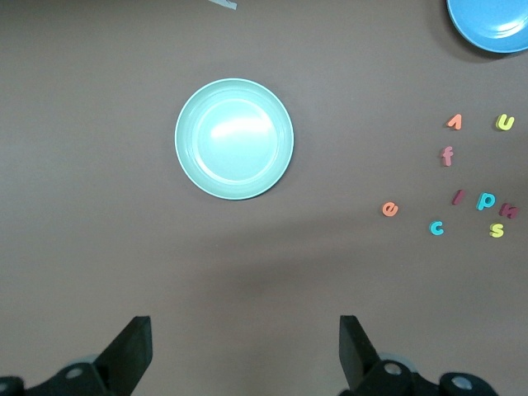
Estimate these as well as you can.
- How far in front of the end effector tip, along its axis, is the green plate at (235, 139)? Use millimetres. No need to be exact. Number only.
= 391
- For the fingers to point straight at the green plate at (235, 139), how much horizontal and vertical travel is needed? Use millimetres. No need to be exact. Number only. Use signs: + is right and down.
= -43, -135
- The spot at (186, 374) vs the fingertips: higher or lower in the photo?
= lower
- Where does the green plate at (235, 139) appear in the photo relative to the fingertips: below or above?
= above
